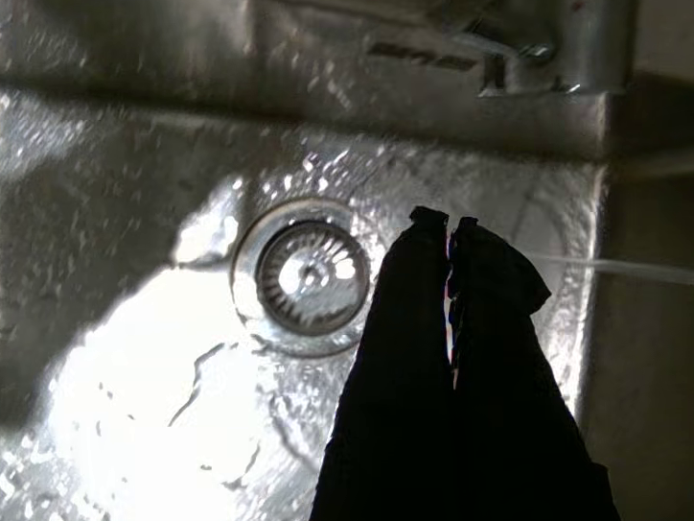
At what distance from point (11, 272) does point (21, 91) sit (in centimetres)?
10.4

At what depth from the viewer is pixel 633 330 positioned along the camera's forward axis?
424mm

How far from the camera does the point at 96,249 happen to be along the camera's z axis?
390 millimetres

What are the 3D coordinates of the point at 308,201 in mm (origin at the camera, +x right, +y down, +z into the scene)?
(-25, -39, 423)

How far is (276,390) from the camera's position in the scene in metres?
0.437

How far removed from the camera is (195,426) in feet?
1.397

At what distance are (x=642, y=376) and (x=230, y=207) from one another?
302mm

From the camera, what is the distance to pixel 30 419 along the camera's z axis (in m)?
0.395

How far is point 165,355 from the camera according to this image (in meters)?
0.414

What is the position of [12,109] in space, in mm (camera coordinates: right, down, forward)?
(-188, -85, 367)

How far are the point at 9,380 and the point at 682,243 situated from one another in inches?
16.95

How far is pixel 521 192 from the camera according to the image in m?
0.455

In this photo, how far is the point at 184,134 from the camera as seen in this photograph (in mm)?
396

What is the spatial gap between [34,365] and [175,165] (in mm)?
150

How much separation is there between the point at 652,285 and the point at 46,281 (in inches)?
15.28

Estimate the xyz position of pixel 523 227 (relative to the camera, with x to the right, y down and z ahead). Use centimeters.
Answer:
(13.2, -2.4, 45.7)

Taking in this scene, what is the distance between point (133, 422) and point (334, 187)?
205mm

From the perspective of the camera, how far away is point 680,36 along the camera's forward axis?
0.857ft
